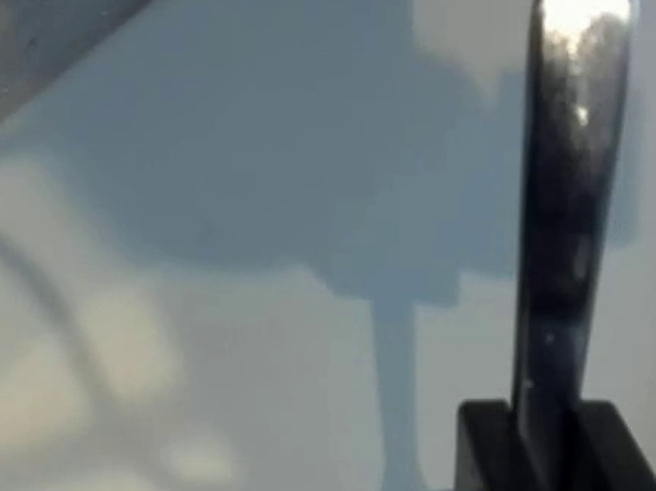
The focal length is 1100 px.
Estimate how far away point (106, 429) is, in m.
0.255
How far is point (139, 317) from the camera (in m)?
0.247
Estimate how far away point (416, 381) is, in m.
0.239
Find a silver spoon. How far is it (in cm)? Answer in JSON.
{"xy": [576, 115], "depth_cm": 14.9}
